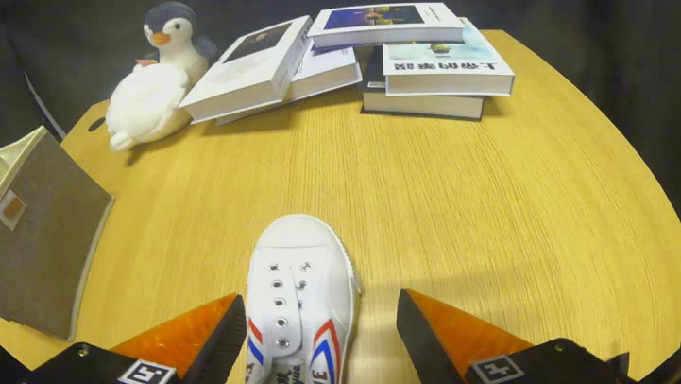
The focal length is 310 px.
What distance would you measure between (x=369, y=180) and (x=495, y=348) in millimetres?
259

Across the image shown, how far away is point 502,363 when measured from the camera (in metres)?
0.072

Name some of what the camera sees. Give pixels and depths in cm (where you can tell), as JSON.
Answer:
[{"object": "plush penguin", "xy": [160, 81], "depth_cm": 41.1}, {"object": "fabric storage box", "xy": [24, 242]}, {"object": "wooden table", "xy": [462, 204], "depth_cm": 29.4}, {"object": "white canvas shoe", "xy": [299, 327], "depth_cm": 19.0}]

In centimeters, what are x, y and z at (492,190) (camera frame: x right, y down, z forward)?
(15.8, 0.0, 29.6)

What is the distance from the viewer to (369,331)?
234 mm

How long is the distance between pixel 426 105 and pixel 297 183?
202 mm

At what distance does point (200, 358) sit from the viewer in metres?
0.085

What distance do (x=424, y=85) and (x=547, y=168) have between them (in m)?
0.189

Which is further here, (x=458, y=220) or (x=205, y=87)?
(x=205, y=87)

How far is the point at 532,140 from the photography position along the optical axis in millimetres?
325

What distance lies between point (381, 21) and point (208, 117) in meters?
0.319

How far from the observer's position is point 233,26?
1.991 feet

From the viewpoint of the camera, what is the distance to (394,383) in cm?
20.0

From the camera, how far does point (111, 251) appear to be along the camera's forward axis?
33.1 cm

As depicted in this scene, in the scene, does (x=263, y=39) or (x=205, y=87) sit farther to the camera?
(x=263, y=39)

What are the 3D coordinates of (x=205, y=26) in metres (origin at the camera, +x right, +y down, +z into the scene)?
(-0.322, -0.457, 0.599)

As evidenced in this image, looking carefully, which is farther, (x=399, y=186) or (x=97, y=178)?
(x=97, y=178)

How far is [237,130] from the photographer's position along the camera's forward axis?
0.434 metres
